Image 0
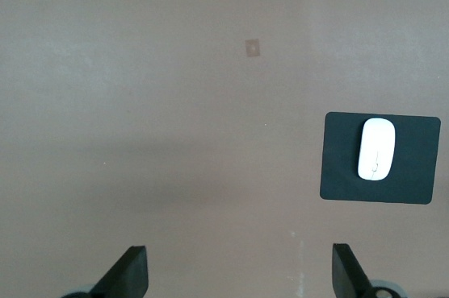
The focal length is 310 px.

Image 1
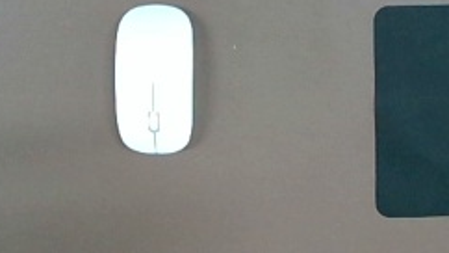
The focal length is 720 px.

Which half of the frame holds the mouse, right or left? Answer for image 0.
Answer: right
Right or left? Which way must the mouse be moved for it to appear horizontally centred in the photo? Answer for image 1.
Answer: right
